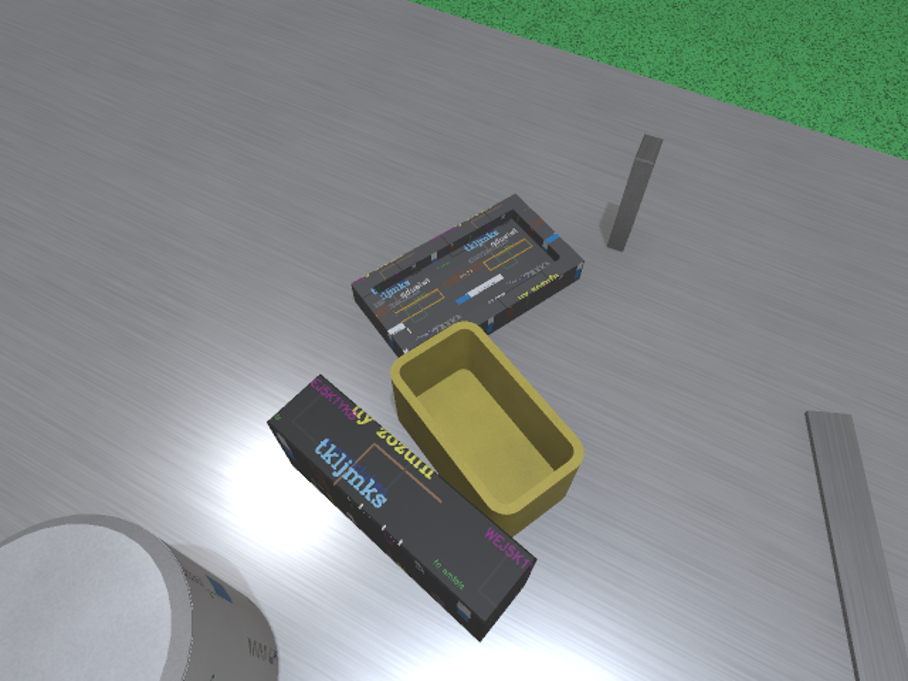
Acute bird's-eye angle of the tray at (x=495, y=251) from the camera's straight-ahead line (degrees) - 54°
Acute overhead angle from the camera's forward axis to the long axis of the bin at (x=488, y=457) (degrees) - 36°
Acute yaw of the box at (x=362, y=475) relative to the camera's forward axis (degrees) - 49°
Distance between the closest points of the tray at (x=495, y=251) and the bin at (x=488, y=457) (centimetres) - 0.6 centimetres
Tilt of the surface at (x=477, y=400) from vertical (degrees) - 90°
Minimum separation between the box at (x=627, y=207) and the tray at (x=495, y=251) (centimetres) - 2.7 centimetres
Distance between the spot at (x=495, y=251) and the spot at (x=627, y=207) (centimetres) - 7.4 centimetres
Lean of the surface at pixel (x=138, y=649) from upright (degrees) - 90°
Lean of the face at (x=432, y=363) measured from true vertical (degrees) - 0°
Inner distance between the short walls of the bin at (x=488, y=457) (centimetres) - 7.7 centimetres
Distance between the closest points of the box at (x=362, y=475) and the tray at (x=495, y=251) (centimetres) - 4.2 centimetres
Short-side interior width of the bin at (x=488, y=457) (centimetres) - 4.0 centimetres
